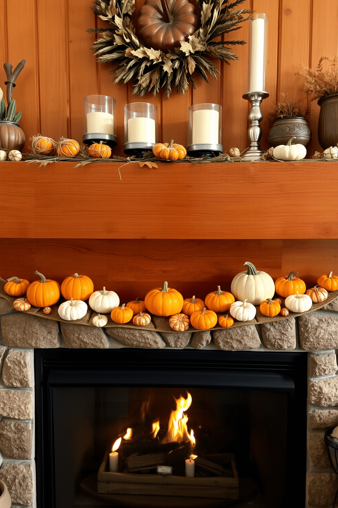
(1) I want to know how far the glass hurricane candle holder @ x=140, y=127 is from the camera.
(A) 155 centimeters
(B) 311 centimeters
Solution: (A)
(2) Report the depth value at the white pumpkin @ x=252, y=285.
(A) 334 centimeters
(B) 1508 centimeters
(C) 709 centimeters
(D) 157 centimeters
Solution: (D)
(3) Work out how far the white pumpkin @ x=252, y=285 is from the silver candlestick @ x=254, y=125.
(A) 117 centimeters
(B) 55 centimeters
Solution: (B)
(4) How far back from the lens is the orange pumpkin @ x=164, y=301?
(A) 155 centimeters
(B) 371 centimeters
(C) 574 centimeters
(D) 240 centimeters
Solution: (A)
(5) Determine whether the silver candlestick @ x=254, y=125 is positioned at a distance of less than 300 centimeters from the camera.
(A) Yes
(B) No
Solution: (A)
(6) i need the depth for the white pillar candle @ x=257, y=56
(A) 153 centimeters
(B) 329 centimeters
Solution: (A)
